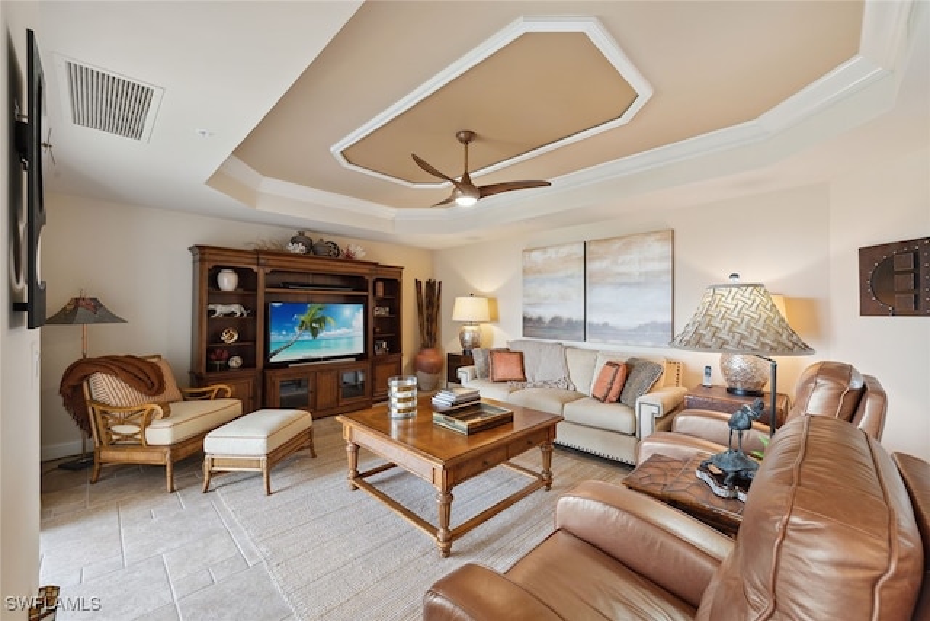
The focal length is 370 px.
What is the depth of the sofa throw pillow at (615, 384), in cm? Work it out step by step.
Endpoints: (618, 361), (615, 402)
Real span ≈ 36.7 cm
Span in the image = √((618 - 615)² + (402 - 361)²) = 41 px
Distance from the camera = focal length · real span / span in the image = 370 · 36.7 / 41 = 331.2 cm
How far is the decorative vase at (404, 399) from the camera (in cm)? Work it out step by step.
Endpoints: (403, 376), (403, 418)
Real span ≈ 29.4 cm
Span in the image = 418 - 376 = 42 px
Distance from the camera = focal length · real span / span in the image = 370 · 29.4 / 42 = 259.0 cm
